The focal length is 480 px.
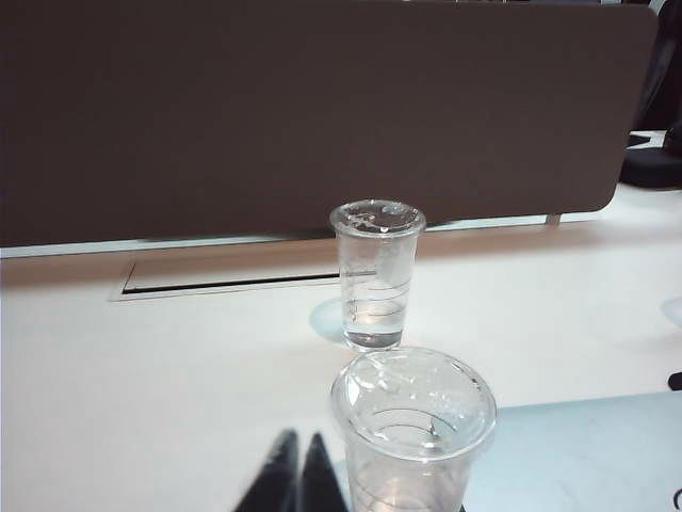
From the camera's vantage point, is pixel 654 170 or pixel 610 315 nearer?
pixel 610 315

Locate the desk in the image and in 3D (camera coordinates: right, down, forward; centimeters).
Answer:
(161, 364), at (-19.3, 11.0, 49.7)

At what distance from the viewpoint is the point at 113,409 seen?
439mm

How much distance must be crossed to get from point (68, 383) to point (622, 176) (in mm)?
1155

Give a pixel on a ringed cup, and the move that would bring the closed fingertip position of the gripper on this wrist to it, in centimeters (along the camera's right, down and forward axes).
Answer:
(375,275), offset (3.5, -1.9, 39.0)

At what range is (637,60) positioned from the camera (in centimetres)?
73.6

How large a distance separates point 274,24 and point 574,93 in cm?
45.8

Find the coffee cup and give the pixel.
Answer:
(415, 428)

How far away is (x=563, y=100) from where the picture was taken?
0.741 meters

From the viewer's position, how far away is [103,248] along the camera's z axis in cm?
73.9

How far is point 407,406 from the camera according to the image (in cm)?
27.4

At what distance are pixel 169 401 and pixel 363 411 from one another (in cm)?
25.5

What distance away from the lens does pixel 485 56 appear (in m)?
0.678

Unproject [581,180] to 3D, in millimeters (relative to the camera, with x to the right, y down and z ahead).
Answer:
(394, -130, 828)

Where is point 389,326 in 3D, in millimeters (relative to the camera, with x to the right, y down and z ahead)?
(42, 75, 519)

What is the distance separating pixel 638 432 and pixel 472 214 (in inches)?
18.63

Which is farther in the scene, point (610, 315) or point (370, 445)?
point (610, 315)

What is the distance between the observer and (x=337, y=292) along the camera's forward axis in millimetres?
634

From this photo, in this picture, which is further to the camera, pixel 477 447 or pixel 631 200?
pixel 631 200

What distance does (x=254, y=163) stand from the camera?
27.09 inches
